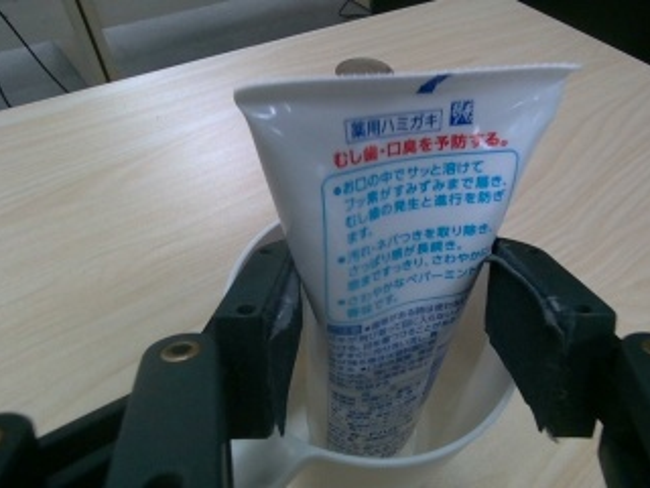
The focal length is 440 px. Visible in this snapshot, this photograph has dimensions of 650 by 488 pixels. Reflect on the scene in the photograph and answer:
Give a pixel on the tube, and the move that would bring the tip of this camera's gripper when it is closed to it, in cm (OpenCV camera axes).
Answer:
(411, 253), offset (-0.1, -0.5, -3.0)

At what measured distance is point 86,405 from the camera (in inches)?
7.43

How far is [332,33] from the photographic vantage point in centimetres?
40.4

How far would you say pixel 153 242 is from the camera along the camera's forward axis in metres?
0.244

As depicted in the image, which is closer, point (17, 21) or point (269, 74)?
point (269, 74)

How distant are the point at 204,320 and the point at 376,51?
28.8cm

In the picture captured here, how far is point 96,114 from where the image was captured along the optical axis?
12.30 inches

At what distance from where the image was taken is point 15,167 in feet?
0.909

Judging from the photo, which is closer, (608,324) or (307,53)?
(608,324)

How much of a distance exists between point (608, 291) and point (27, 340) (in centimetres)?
29.1

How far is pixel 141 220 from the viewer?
0.253 meters

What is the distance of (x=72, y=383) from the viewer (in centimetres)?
19.4

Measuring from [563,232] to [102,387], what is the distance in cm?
25.7

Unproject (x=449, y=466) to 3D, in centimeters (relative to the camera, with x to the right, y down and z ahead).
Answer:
(5.1, 9.1, 17.5)

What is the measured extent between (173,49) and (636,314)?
1.636m

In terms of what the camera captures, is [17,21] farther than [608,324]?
Yes

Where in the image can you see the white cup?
(464, 421)

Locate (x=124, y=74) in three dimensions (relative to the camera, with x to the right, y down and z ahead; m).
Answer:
(-0.640, -0.545, 1.444)

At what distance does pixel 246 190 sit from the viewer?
27.1 centimetres
